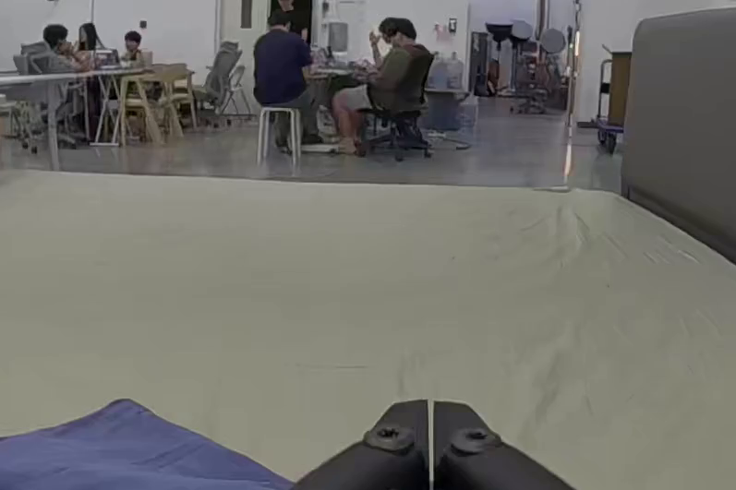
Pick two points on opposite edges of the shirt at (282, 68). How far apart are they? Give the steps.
True span ≈ 58.8 cm
Edge pixels: (282, 30), (282, 104)
Apparent span = 104 - 30 = 74 px
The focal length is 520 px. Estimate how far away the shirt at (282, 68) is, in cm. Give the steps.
Distance = focal length × true span / apparent span = 520 × 58.8 / 74 = 413.2 cm
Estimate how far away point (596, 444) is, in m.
0.441
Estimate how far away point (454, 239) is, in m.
1.015
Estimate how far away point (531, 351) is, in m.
0.616
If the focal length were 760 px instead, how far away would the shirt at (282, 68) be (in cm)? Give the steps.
Distance = focal length × true span / apparent span = 760 × 58.8 / 74 = 603.9 cm
